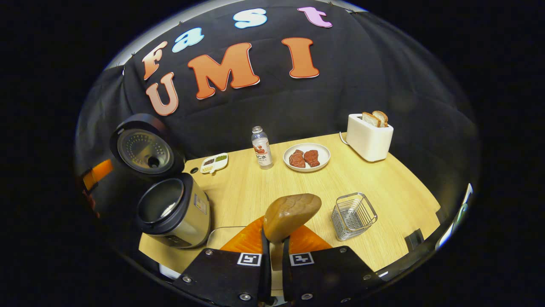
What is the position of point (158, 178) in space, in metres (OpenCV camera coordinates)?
(-0.361, 0.079, 0.310)

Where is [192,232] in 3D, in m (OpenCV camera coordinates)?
(-0.185, 0.194, 0.224)

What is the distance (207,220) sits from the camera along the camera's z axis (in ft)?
0.96

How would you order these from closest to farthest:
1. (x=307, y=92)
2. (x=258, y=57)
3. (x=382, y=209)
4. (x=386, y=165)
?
(x=382, y=209) < (x=386, y=165) < (x=258, y=57) < (x=307, y=92)

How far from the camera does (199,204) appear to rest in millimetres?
303

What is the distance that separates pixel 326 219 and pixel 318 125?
22.81 inches

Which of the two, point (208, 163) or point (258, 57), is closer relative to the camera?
point (258, 57)

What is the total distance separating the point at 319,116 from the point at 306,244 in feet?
2.38

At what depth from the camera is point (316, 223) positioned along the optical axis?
0.991 feet

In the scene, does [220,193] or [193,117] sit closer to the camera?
[220,193]

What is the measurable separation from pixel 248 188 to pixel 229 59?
681 mm

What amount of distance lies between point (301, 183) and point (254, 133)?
261 millimetres

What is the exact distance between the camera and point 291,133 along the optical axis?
2.484 feet

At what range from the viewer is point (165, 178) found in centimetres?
32.8

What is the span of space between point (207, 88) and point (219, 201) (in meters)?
0.62

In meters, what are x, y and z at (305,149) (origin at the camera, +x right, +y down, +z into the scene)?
(0.147, -0.034, 0.613)

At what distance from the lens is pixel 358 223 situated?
0.828ft

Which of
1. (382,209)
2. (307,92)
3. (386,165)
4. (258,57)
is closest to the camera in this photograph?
(382,209)

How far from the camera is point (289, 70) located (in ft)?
1.78

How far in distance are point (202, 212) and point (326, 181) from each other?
39.0 cm

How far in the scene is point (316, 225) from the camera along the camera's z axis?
0.970 feet

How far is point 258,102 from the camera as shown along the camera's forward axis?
2.123 ft

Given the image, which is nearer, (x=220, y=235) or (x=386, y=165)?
(x=220, y=235)
